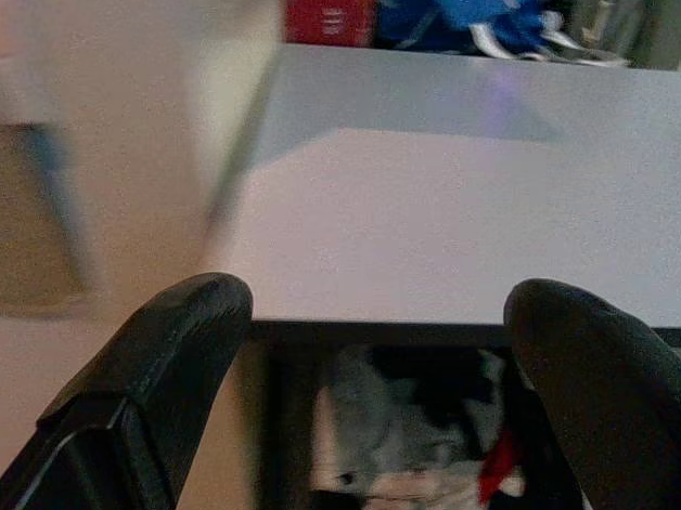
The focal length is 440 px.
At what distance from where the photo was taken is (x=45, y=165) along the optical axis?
0.909ft

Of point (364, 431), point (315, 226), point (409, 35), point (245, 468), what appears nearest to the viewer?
point (315, 226)

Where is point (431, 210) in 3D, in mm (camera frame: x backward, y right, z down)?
(-302, 62, -30)

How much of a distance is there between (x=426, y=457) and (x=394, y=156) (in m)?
0.451

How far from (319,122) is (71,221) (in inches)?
9.16

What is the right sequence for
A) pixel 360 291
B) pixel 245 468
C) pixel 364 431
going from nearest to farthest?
pixel 360 291 < pixel 245 468 < pixel 364 431

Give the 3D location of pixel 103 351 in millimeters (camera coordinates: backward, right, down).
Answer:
(-67, -36, 15)

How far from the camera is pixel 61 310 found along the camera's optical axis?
36.0cm

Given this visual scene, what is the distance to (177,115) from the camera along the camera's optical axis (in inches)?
10.33

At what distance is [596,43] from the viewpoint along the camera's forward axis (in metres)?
1.209

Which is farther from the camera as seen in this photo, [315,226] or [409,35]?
[409,35]

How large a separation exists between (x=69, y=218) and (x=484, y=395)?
2.132ft

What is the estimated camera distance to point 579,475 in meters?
0.077

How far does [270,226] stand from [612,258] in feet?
0.690

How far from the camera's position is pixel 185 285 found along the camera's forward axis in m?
0.087

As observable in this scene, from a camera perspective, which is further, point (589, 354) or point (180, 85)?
point (180, 85)

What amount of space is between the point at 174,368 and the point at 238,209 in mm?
228

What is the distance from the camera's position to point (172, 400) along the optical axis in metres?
0.067

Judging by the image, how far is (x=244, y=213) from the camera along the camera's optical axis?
0.283 meters

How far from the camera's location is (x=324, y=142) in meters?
0.389

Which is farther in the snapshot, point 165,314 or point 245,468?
point 245,468

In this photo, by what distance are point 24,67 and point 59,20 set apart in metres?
0.037

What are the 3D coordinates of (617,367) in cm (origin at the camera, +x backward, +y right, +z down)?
(-6.8, 4.3, 1.8)
